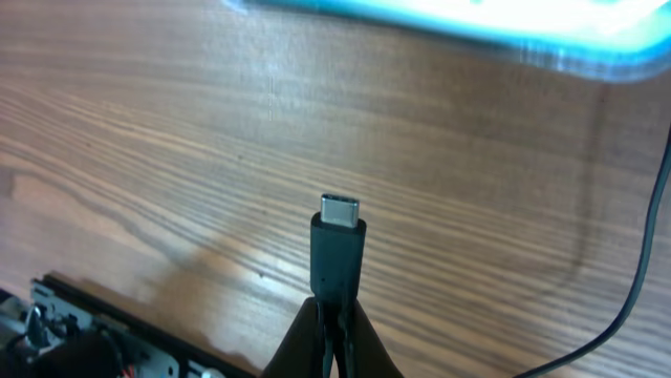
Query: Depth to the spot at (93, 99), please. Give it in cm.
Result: Its depth is about 36.2 cm.
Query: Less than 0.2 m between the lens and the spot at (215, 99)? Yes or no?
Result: No
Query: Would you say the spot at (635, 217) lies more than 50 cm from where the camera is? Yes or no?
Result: No
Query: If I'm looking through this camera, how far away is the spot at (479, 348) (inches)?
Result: The depth is 10.2 in.
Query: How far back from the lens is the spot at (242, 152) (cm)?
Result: That's 30.7 cm.
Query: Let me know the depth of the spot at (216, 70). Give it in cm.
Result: I'd estimate 30.4 cm.
